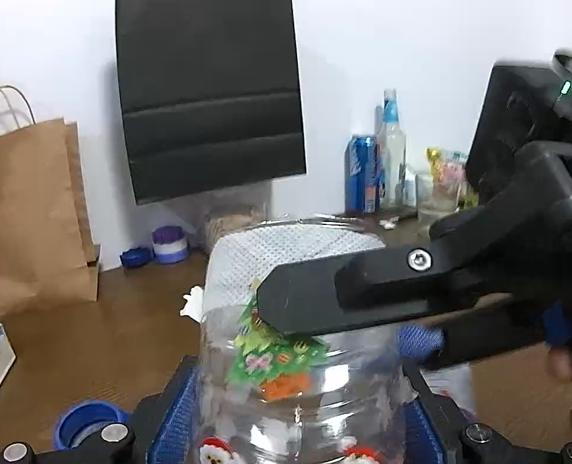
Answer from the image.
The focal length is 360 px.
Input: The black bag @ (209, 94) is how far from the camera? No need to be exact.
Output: 18 in.
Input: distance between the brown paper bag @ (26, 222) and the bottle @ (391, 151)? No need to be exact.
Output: 27 in.
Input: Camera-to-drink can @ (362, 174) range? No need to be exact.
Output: 29 in.
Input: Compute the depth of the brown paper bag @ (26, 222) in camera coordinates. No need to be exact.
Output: 16 in.
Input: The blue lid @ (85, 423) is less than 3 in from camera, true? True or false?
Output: False.
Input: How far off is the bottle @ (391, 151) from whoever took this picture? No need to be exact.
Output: 29 in.
